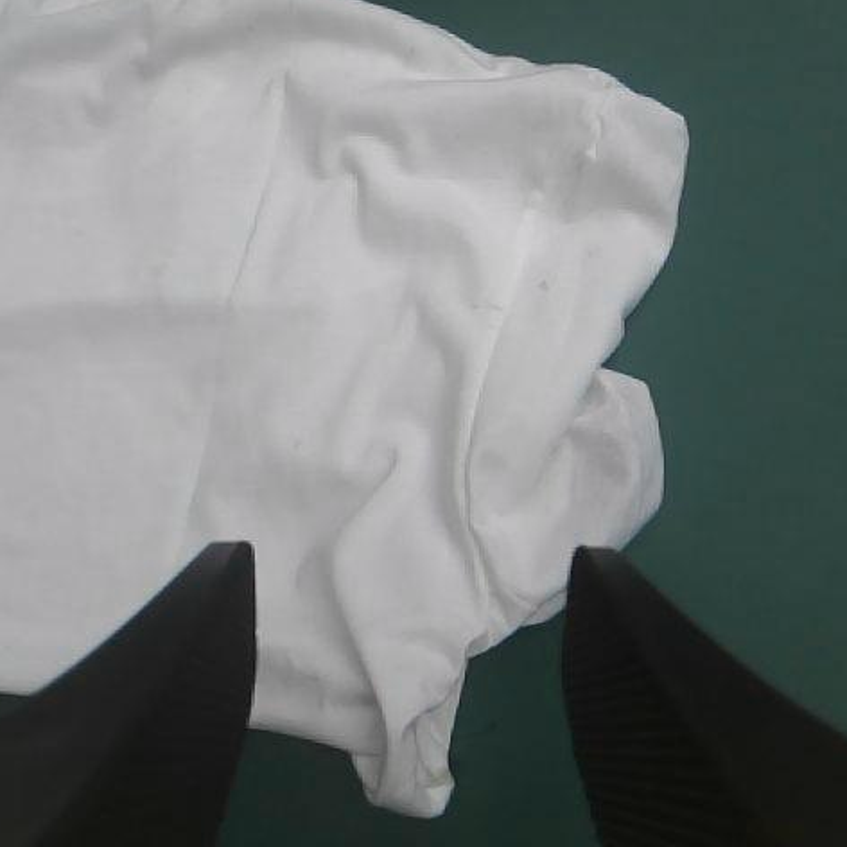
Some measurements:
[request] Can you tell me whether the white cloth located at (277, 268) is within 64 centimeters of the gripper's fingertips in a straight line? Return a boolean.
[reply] true
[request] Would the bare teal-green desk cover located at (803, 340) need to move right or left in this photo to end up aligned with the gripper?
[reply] left
